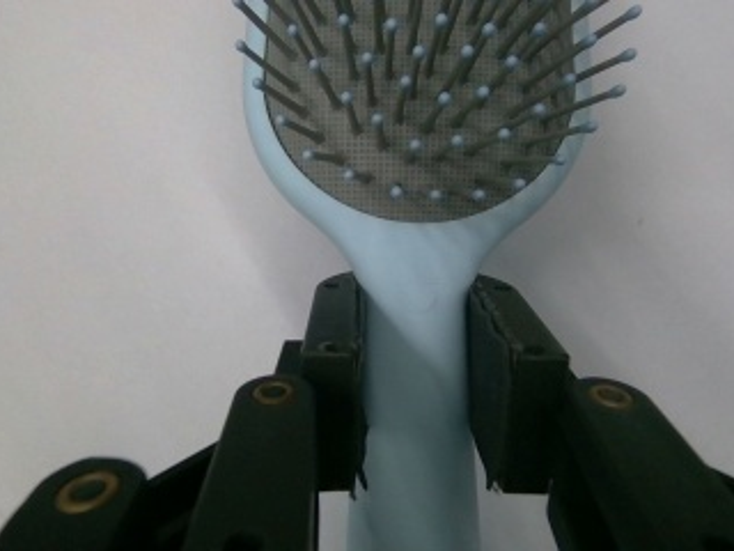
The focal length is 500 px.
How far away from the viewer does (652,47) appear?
0.500 feet

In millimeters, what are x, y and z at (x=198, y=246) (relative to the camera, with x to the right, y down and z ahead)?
(-52, -9, 153)

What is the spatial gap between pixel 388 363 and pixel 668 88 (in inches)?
5.15

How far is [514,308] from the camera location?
8.2 centimetres

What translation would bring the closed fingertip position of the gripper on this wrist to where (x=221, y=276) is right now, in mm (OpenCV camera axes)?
(-52, -6, 39)

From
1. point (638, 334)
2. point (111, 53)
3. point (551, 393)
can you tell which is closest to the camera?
point (551, 393)

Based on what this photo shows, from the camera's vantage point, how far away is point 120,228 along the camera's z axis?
0.508 ft

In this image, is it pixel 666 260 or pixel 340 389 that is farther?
pixel 666 260

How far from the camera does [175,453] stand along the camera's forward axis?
5.70 inches

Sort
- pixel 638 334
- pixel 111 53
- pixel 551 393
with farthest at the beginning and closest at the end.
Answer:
pixel 111 53 > pixel 638 334 > pixel 551 393

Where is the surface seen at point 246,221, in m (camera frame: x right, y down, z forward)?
(-0.037, -0.017, 0.153)

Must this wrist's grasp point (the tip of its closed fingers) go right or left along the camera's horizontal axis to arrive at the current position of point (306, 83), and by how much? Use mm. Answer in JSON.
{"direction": "left", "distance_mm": 18}

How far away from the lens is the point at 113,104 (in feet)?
0.53

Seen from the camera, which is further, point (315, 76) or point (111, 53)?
point (111, 53)

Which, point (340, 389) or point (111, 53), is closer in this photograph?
point (340, 389)

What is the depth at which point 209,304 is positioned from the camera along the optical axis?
0.493 ft

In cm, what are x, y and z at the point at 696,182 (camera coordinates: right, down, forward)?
(9.7, -2.7, 14.6)

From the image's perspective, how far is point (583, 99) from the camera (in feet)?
0.26

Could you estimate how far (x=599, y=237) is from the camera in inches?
5.74

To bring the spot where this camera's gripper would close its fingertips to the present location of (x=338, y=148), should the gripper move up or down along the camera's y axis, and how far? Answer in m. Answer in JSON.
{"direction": "up", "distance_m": 0.028}

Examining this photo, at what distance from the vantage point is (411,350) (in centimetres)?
8.4

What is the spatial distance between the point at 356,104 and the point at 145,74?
0.11 m

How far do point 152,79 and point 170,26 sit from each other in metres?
0.02

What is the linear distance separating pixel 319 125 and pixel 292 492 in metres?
0.06

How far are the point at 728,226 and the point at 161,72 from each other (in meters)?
0.18

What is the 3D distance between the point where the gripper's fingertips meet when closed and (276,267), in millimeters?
52

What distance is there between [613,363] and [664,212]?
4.7 cm
